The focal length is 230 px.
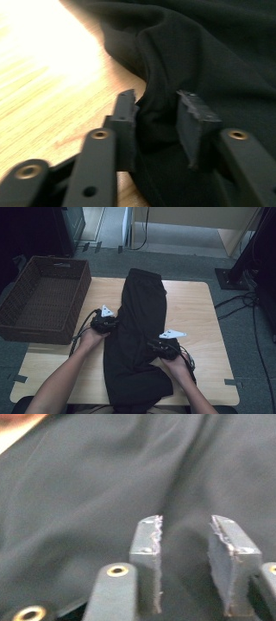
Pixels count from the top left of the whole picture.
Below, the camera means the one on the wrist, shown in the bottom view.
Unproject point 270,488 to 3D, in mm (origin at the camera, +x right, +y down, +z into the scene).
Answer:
(85, -19, 138)

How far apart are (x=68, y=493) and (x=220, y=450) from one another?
0.116 meters

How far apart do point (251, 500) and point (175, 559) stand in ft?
0.209

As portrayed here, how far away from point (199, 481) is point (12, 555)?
4.88 inches

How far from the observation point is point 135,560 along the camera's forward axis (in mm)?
74

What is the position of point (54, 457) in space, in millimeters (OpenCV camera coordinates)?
(-65, -47, 191)

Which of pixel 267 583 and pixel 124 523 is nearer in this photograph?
pixel 267 583

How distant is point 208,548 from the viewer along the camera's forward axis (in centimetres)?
11.4

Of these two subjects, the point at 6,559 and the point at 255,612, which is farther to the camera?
the point at 6,559

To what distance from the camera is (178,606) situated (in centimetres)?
10.1

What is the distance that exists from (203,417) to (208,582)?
0.135 meters

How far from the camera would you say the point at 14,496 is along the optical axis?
0.178 meters

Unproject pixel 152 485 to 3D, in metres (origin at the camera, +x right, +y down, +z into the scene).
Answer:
(0.010, -0.021, 0.150)

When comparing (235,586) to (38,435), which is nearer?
(235,586)

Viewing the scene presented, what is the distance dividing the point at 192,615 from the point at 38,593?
8.0 centimetres

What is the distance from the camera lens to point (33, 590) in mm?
126

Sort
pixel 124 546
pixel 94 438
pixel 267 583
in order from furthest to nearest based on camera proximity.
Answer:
pixel 94 438
pixel 124 546
pixel 267 583

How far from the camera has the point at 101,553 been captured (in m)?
0.133

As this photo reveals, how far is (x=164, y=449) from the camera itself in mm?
172

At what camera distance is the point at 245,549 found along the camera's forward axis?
0.226 ft

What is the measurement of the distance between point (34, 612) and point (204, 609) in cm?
6.7

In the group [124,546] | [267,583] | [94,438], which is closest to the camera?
[267,583]

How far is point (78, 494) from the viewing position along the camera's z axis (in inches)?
6.73
